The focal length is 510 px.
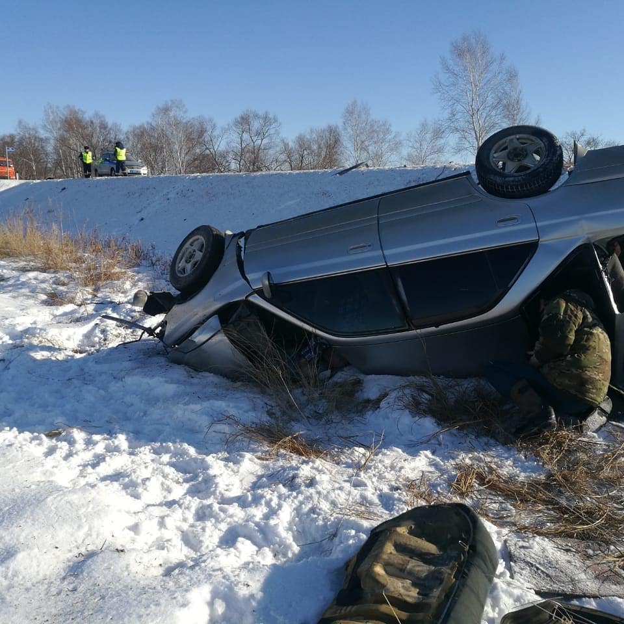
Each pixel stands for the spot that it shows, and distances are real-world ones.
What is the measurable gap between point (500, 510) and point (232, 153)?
44183 mm

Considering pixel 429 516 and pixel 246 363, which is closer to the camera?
pixel 429 516

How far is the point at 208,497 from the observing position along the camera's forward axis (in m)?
2.70

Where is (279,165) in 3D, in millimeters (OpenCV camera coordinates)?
(-2682, -11976, 41750)

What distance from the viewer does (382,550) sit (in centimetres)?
203

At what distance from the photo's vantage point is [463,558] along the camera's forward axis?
77.4 inches

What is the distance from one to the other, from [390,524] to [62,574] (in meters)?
1.36

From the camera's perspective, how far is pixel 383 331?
3615 millimetres

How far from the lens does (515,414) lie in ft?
10.5

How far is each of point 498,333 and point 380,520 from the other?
161 centimetres

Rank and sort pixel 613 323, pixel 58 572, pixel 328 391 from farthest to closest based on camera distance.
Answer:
pixel 328 391, pixel 613 323, pixel 58 572

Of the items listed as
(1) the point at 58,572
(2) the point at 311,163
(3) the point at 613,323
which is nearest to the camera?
(1) the point at 58,572

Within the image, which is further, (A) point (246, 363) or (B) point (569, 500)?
(A) point (246, 363)

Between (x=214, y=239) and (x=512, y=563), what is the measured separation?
3295 millimetres

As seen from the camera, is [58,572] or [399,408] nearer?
[58,572]

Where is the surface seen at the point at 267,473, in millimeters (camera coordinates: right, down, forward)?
(-255, 924, 2924)

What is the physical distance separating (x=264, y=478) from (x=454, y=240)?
1929mm

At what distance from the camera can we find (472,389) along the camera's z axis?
3543 millimetres

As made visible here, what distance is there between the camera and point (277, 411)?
12.1 feet

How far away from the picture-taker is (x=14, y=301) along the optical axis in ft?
22.2

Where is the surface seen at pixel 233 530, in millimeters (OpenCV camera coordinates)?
(-372, 1038, 2424)

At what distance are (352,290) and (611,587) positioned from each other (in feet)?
7.38

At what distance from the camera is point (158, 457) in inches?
122
